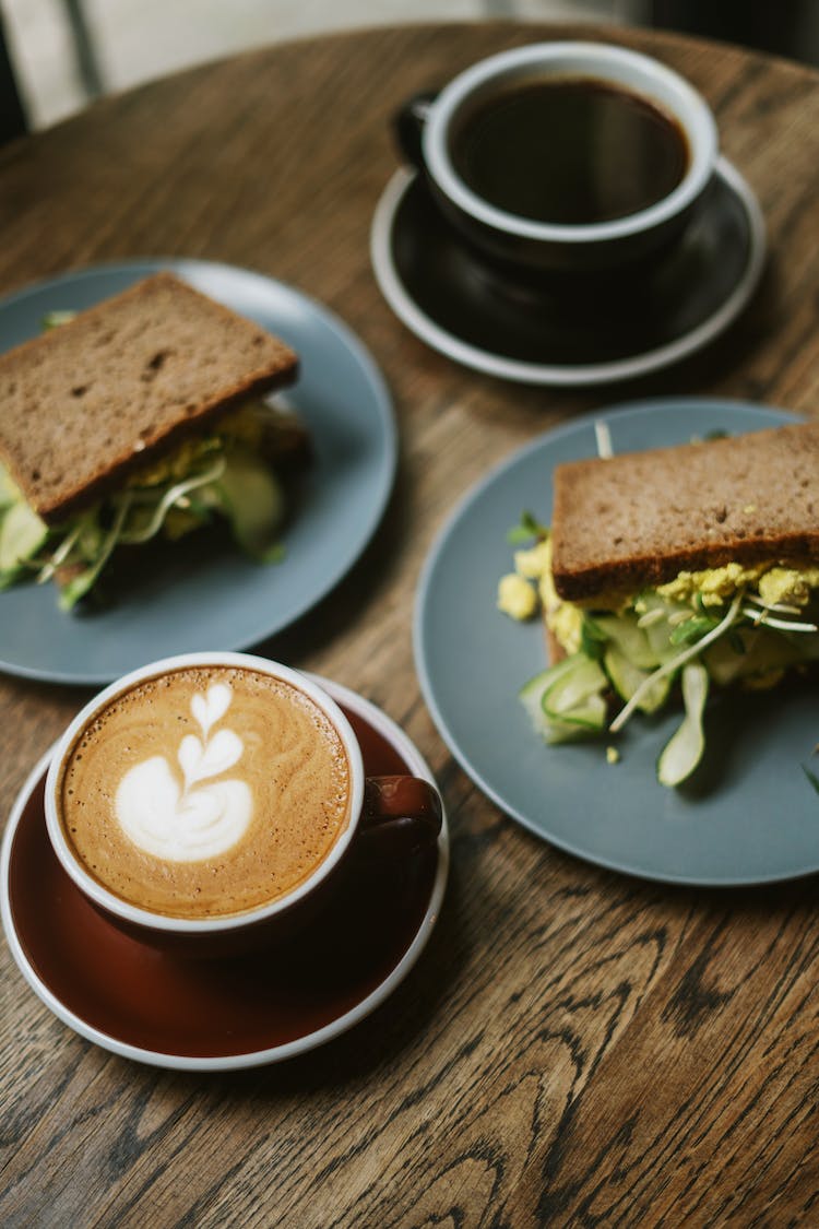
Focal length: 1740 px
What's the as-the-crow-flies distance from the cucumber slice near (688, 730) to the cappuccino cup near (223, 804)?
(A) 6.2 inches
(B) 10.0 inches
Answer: (A)
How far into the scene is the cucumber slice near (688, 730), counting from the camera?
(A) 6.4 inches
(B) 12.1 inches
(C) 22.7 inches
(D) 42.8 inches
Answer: (C)
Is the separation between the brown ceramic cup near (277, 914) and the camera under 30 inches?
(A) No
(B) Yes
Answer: (B)
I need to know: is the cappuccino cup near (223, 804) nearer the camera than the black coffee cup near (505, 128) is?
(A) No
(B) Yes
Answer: (B)
